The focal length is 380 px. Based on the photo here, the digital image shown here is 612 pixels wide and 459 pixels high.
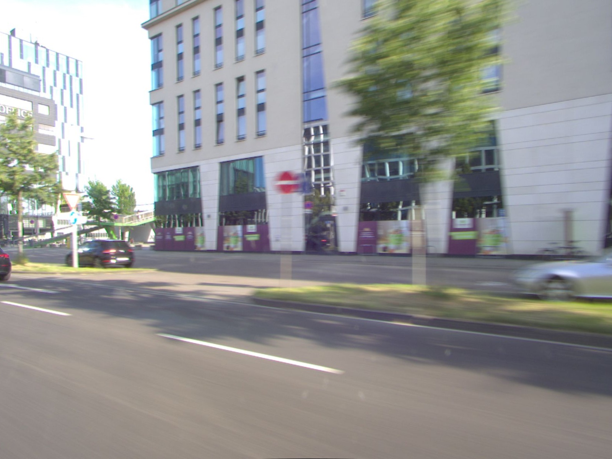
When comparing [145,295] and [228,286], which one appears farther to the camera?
[228,286]

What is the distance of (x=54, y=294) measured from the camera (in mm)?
10218

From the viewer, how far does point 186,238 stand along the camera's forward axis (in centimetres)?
3185

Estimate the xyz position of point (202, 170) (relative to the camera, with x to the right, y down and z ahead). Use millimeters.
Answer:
(-8435, -4628, 30594)

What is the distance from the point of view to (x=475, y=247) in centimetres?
1977

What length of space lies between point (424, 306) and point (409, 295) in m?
0.99

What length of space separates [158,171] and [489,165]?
88.0 feet

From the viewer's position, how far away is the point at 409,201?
849 inches

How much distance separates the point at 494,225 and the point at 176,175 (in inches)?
990

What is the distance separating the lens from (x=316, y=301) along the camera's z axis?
8171 mm

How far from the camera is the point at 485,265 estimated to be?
54.6 feet

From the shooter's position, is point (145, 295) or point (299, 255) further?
point (299, 255)

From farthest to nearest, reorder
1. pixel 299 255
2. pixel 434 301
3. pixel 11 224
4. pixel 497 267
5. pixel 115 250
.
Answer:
pixel 11 224, pixel 299 255, pixel 115 250, pixel 497 267, pixel 434 301

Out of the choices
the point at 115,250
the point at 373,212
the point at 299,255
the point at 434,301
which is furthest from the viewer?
the point at 299,255

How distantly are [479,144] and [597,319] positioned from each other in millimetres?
3516

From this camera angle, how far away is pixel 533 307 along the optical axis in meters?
7.31

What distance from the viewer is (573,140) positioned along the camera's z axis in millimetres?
17394

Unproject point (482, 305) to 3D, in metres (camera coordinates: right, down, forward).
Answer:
(3.62, 1.48, 7.64)

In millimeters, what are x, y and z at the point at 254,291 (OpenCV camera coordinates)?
(-1459, 1674, 10542)

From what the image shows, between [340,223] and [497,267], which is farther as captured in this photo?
[340,223]

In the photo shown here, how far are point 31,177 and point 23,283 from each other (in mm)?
8596

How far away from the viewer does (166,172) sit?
33157 millimetres

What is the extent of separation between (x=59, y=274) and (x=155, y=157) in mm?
19795
